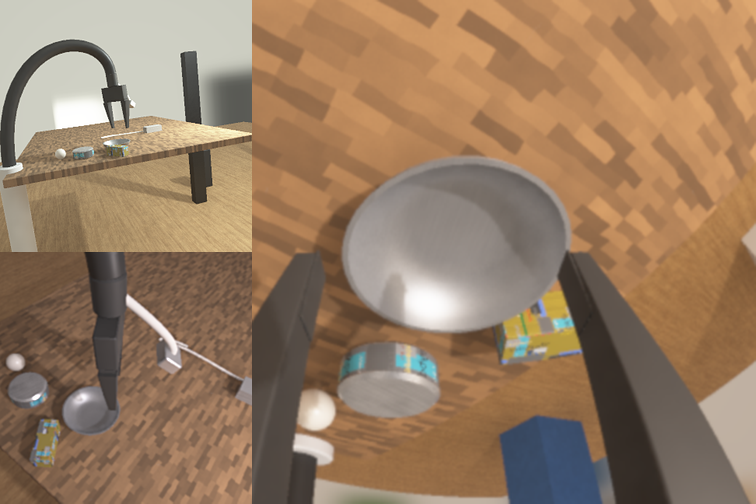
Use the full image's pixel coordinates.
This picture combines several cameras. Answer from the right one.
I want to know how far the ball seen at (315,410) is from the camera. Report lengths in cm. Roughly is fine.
It's 29 cm away.
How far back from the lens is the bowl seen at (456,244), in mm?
It's about 219 mm away.
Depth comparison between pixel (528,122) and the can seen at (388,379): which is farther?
The can seen at (388,379) is further away.
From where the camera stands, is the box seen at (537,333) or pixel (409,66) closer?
Pixel (409,66) is the nearer one.
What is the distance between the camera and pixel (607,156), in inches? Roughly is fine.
About 8 in from the camera.
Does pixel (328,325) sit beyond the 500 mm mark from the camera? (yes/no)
no
